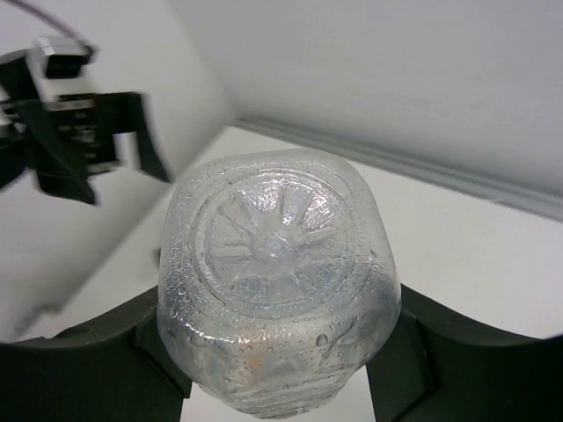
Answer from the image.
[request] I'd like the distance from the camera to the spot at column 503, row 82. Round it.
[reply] 51 cm or so.
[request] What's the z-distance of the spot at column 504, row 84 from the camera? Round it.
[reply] Approximately 51 cm.
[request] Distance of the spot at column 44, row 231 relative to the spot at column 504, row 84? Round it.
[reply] Just about 103 cm.
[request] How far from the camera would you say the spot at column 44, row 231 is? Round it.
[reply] It's about 86 cm away.
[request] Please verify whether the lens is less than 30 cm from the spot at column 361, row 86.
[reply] no
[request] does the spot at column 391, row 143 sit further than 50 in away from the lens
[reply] no
